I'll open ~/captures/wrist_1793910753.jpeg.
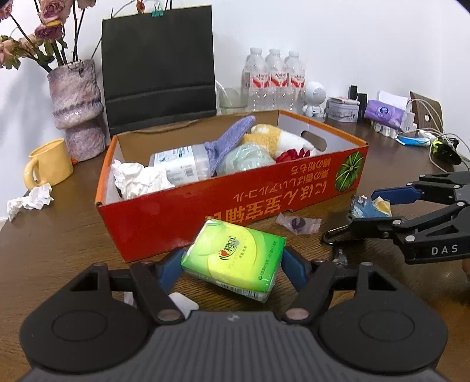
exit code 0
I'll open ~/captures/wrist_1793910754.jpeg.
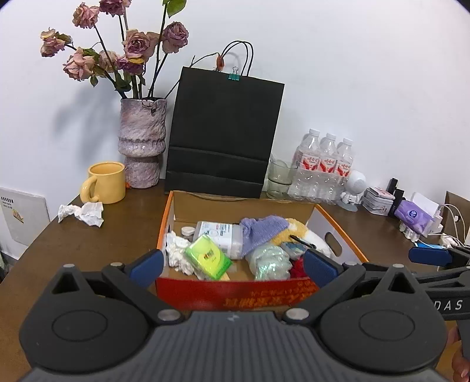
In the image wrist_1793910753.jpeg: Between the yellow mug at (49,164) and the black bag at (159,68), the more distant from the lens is the black bag.
